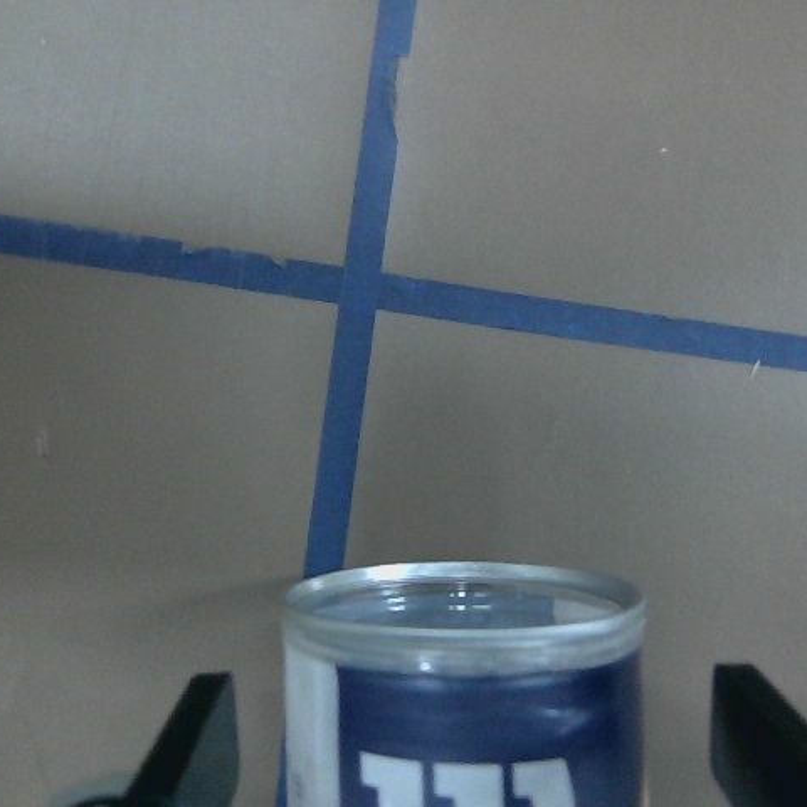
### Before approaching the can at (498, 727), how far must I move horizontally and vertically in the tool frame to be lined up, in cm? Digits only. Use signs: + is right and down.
(0.9, 2.1)

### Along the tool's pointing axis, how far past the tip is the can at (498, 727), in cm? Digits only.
2.2

